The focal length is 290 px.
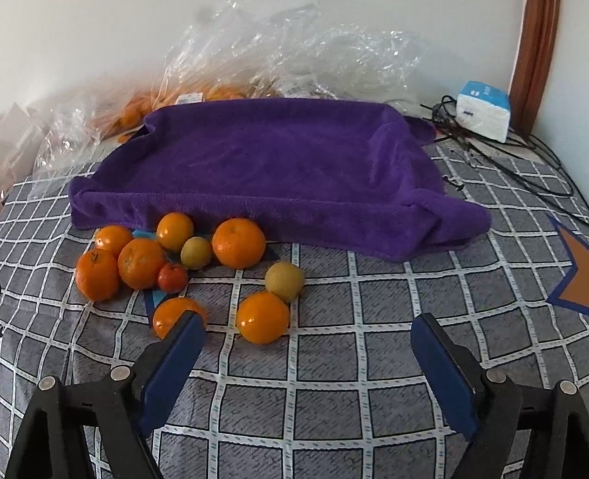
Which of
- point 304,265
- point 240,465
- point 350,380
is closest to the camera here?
point 240,465

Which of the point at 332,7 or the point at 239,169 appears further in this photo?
the point at 332,7

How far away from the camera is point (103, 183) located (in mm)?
263

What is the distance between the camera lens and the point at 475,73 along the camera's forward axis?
1.364ft

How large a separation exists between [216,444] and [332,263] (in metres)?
0.15

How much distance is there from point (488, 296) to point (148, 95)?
0.58m

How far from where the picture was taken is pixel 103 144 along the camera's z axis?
39.6 cm

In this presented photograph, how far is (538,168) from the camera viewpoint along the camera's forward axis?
29.7 cm

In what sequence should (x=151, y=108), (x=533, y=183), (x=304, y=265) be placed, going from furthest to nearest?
(x=151, y=108)
(x=533, y=183)
(x=304, y=265)

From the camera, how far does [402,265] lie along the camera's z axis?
0.21 meters

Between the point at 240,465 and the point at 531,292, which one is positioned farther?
the point at 531,292

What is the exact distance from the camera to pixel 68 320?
18.2cm

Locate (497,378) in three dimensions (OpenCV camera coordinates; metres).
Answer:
(0.059, 0.041, 0.061)

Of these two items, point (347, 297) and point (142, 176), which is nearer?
point (347, 297)

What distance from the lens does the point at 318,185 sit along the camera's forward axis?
0.27 meters

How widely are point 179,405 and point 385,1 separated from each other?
1.939ft

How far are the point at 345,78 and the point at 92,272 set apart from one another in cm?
42.0

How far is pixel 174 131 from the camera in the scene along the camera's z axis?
363 mm

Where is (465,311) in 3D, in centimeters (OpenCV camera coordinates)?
(12.2, 5.2, 17.5)

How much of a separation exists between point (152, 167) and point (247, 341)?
25.2 centimetres

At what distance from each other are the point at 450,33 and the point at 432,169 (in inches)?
14.06

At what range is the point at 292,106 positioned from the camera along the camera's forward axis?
1.138 feet

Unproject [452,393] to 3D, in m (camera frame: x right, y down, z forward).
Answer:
(0.047, 0.046, 0.068)
